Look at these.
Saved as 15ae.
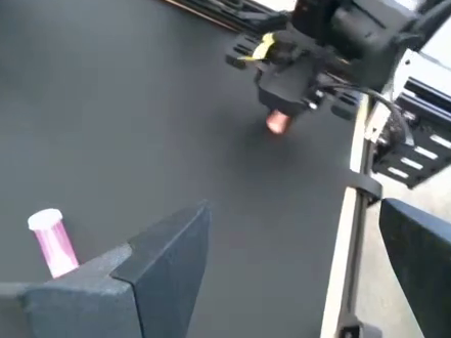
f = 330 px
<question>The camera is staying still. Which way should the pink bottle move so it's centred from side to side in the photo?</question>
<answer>right</answer>
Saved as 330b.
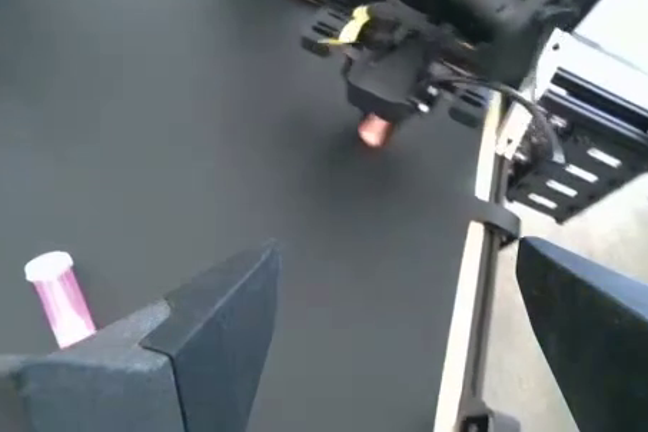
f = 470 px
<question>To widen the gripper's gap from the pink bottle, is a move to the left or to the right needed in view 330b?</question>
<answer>right</answer>
